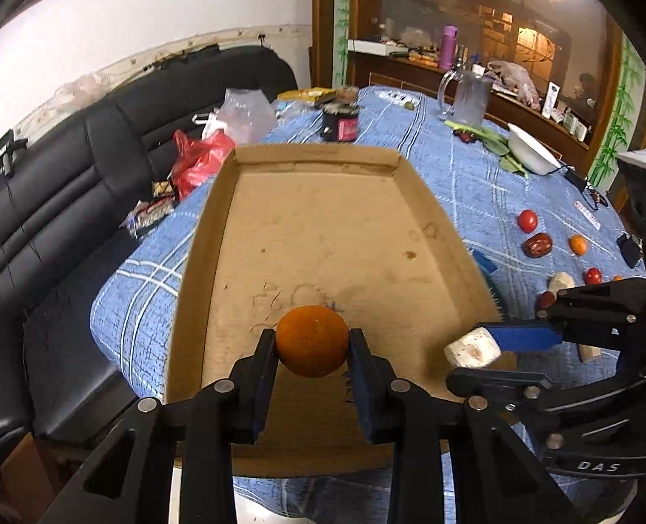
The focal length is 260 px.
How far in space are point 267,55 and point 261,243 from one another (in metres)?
1.280

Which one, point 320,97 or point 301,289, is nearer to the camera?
point 301,289

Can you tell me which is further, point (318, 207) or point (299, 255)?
point (318, 207)

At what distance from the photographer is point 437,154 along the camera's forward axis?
0.379 meters

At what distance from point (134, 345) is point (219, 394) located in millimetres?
138

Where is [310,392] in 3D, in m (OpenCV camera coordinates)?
(-0.007, 0.078, 0.144)

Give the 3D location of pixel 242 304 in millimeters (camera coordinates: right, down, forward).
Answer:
(-57, 30, 180)

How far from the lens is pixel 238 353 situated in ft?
0.511

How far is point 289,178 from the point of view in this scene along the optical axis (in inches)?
11.44

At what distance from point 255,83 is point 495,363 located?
52.14 inches

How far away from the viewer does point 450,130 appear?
47.5cm

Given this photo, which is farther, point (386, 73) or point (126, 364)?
point (386, 73)

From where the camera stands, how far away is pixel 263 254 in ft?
0.693

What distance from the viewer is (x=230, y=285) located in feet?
0.621

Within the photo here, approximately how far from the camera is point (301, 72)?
129.4cm

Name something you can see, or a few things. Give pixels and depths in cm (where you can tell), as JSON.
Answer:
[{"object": "dark jar", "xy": [340, 123], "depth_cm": 35.2}, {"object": "blue checked tablecloth", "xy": [465, 194], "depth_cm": 31.0}, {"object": "black couch", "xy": [69, 169]}, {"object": "cardboard tray", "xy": [324, 228], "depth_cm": 23.8}, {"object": "dark red date", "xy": [538, 245]}, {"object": "red bag", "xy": [197, 160], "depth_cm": 66.7}]

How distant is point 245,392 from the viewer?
0.075 m

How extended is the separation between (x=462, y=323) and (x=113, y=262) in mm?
890
